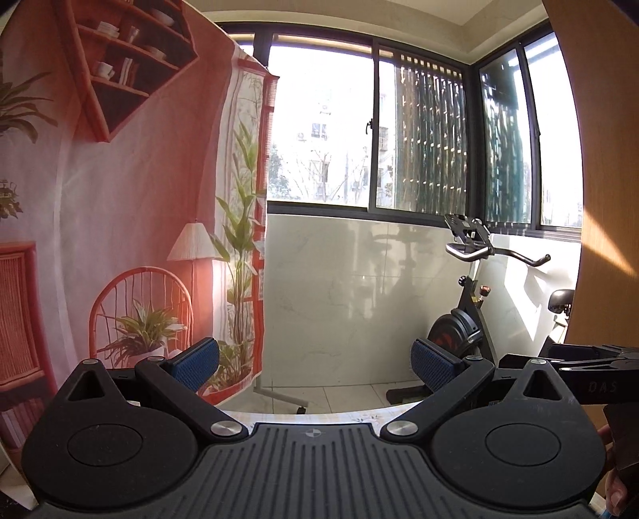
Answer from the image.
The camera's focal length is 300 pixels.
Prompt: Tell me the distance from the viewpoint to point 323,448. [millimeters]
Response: 55

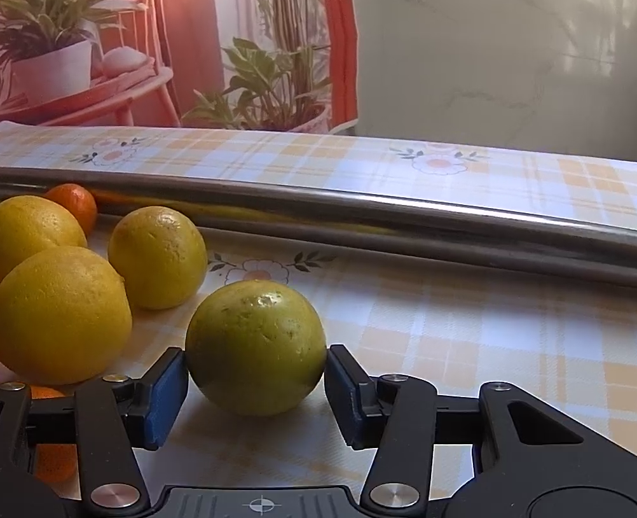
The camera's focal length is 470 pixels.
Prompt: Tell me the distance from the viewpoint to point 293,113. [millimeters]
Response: 1025

